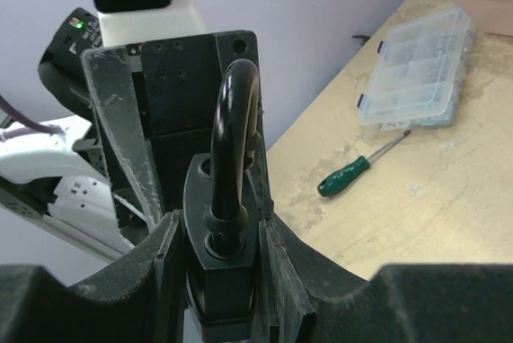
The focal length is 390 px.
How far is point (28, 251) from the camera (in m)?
0.794
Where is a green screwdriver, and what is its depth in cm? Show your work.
Location: (344, 176)
Opposite edges: (320, 193), (409, 133)
Size in the image = √((409 − 320)² + (193 − 133)²) = 107 px
Real size ≈ 15.6 cm
Distance = focal length × real size ÷ size in the image = 390 × 15.6 ÷ 107 = 56.9 cm
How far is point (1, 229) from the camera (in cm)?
76.3
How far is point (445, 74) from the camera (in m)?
0.526
